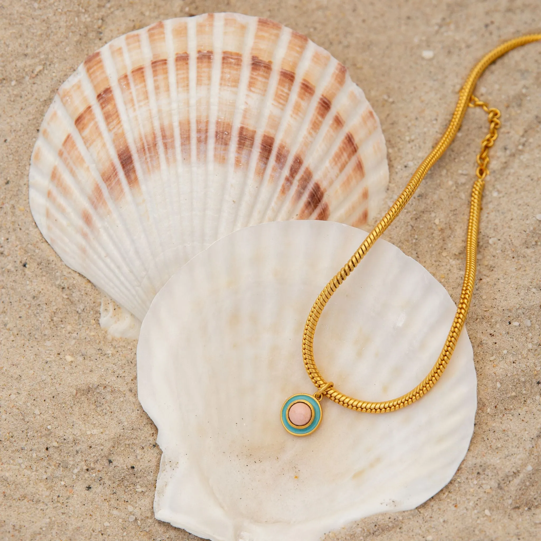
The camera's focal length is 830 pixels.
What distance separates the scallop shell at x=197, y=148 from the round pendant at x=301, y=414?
0.087 m
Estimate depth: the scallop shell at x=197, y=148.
0.258 m
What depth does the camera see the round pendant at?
0.241 m
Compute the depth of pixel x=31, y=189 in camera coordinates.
0.272 m
